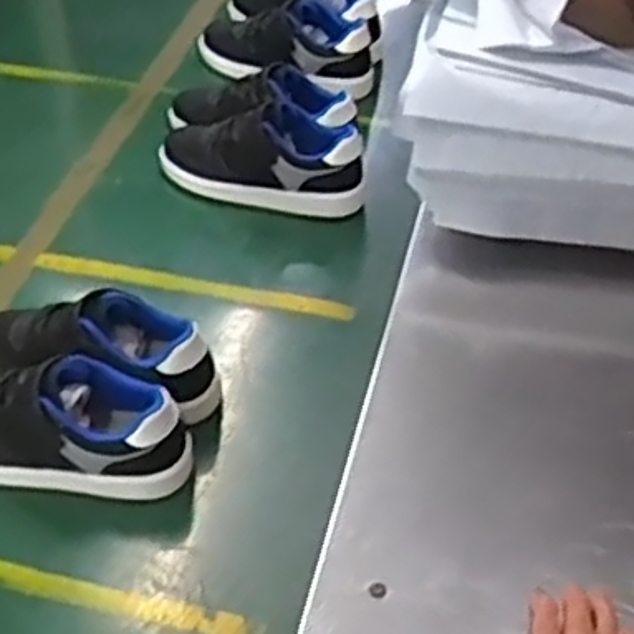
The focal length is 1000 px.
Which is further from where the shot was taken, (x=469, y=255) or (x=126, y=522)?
(x=469, y=255)

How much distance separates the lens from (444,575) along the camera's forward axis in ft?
2.445

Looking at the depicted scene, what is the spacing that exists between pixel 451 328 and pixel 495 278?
9.6 cm

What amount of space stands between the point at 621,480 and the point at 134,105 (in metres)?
0.820

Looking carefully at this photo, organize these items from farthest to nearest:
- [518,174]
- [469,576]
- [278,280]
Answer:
[278,280] → [518,174] → [469,576]

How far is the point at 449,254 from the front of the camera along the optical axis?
102.0 cm

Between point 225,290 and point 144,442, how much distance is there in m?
0.272

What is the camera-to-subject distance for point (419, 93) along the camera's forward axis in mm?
952

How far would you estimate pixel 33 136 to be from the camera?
4.578ft

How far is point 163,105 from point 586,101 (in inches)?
21.62

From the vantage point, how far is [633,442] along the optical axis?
814 millimetres

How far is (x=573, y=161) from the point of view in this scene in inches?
36.32

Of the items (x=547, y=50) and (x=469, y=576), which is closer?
(x=469, y=576)

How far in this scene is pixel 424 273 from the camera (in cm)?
105.0

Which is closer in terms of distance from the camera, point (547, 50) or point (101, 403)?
point (101, 403)

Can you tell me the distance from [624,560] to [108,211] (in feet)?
2.253

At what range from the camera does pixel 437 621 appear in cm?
71.2

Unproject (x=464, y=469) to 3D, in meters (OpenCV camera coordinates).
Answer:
(0.140, 0.145, 0.939)

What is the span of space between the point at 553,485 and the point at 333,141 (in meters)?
0.488

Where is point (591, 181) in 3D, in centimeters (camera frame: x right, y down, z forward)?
(25.4, -12.5, 92.6)

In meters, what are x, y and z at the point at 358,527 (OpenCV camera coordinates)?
(0.032, 0.162, 0.758)

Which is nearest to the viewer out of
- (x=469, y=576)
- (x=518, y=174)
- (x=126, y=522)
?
(x=469, y=576)

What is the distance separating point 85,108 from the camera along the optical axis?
1351 mm
